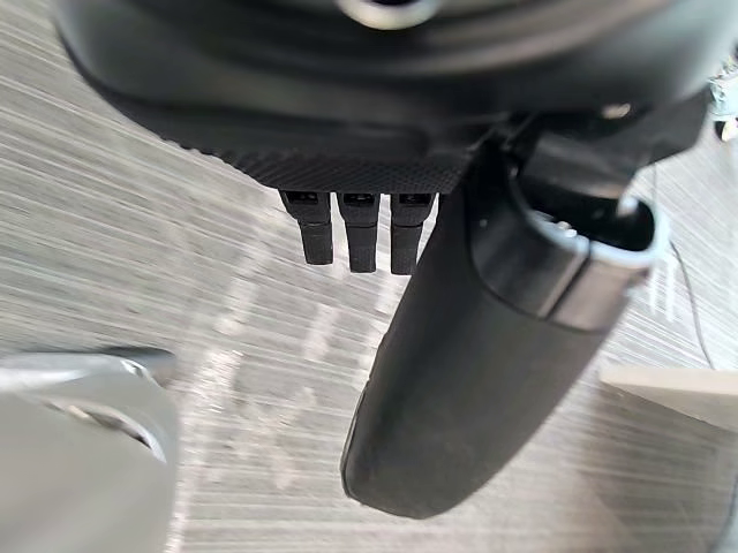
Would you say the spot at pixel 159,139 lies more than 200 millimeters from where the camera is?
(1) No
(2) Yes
2
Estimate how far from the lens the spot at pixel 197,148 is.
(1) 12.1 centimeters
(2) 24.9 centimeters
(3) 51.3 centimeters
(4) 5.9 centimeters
4
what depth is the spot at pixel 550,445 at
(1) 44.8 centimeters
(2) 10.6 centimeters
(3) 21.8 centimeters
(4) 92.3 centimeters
4
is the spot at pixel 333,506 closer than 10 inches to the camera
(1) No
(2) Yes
1
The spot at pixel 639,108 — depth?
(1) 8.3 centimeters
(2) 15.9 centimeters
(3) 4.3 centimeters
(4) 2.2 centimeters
3
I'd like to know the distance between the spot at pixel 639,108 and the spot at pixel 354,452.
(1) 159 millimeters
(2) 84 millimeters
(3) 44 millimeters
2
